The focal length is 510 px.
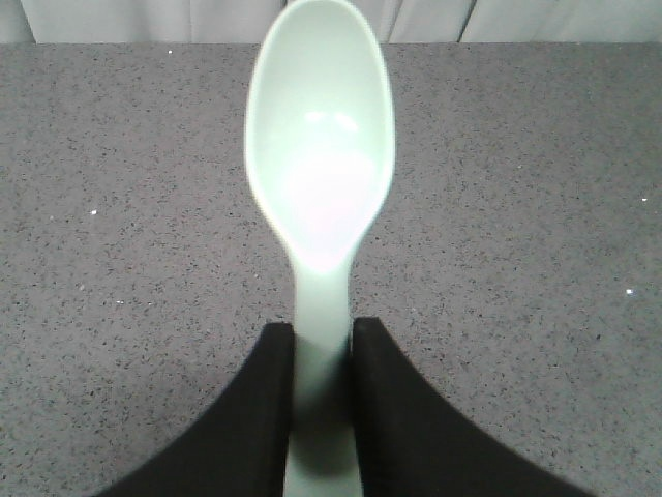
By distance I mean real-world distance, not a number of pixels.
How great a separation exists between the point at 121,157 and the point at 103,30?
0.166 metres

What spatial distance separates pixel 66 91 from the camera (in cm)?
55.2

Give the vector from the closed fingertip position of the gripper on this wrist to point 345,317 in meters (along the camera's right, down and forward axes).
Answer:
(0.006, -0.008, 0.002)

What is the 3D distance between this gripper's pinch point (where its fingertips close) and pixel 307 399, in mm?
10

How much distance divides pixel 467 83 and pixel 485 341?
0.331m

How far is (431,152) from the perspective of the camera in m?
0.564

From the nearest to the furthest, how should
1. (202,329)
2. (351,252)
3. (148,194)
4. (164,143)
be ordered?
(351,252), (202,329), (148,194), (164,143)

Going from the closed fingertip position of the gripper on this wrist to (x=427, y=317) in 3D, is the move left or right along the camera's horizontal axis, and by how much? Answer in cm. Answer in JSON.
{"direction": "right", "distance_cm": 9.7}

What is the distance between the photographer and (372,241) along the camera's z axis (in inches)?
19.44

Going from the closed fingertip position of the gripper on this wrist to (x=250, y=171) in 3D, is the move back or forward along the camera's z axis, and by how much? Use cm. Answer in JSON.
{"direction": "forward", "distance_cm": 1.9}

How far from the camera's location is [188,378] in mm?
405

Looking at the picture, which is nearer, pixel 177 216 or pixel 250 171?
pixel 250 171

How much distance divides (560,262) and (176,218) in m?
0.372

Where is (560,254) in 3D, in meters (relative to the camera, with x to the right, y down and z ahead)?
(0.238, 0.027, 0.510)

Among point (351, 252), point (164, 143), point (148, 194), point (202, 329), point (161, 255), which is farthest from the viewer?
point (164, 143)

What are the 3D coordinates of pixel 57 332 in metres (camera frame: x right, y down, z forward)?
(-0.208, 0.084, 0.414)

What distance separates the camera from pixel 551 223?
0.530 meters

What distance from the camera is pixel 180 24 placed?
58.2cm

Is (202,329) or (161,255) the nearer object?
(202,329)

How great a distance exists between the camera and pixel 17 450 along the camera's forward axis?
0.368m

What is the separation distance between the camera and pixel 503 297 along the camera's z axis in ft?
1.565

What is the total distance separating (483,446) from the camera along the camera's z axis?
70 millimetres

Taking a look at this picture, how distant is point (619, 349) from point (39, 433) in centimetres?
47.8

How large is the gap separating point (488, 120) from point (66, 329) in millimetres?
486

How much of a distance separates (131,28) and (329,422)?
578 millimetres

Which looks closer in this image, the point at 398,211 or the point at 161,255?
the point at 161,255

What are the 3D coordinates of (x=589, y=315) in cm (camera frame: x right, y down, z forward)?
(24.9, 8.1, 47.7)
